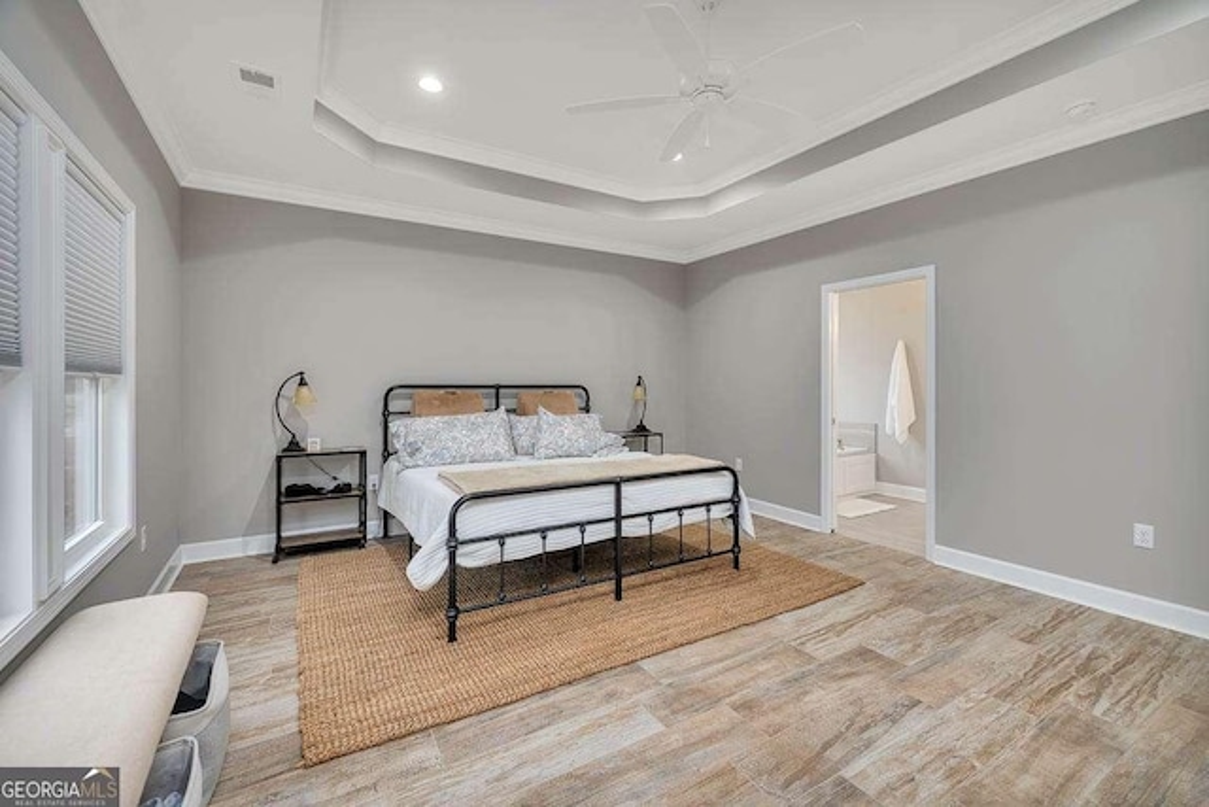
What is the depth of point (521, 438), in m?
4.586
